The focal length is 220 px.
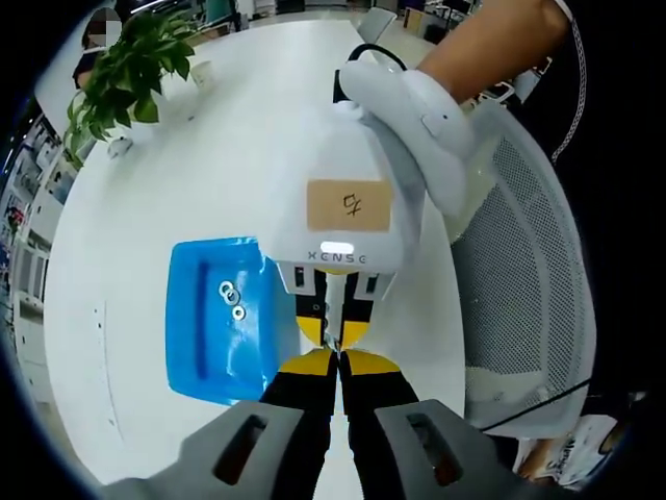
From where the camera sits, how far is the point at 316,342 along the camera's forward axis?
0.599 ft

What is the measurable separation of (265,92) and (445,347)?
0.595 meters

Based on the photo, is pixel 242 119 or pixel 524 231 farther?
pixel 242 119

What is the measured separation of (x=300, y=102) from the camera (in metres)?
0.375

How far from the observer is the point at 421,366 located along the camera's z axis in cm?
21.7

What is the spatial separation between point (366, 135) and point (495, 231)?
0.295 metres

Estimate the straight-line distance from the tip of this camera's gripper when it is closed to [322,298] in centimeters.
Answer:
5.7

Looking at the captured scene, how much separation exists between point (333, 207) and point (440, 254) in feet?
0.804

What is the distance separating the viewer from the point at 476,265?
0.289m

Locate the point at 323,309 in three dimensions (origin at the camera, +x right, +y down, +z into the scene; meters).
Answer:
(-0.011, 0.047, 0.169)

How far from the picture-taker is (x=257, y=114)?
0.361 meters

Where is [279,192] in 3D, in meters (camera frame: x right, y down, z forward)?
(-0.018, -0.018, 0.065)

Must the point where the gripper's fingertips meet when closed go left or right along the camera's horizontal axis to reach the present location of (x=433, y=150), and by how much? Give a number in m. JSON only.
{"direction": "right", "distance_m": 0.023}

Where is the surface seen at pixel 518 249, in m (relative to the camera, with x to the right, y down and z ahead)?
(0.244, -0.002, 0.221)

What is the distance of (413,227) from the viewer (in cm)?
7.4

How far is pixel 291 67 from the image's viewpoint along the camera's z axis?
45.3cm

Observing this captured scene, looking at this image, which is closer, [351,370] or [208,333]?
[351,370]

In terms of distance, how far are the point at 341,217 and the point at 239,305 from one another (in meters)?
0.217

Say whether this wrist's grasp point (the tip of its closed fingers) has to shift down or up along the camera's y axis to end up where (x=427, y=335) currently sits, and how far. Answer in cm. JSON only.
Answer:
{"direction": "down", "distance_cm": 4.2}

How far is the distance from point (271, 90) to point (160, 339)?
540 mm

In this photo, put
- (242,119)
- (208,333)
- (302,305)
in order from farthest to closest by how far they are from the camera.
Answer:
1. (242,119)
2. (208,333)
3. (302,305)

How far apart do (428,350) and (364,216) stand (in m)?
0.227

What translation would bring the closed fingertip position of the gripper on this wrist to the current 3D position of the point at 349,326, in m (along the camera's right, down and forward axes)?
(0.006, 0.004, 0.057)

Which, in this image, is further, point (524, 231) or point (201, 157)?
point (201, 157)

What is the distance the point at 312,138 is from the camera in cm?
6.1

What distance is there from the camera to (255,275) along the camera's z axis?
0.247m

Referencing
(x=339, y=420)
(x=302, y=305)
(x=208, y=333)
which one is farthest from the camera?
(x=208, y=333)
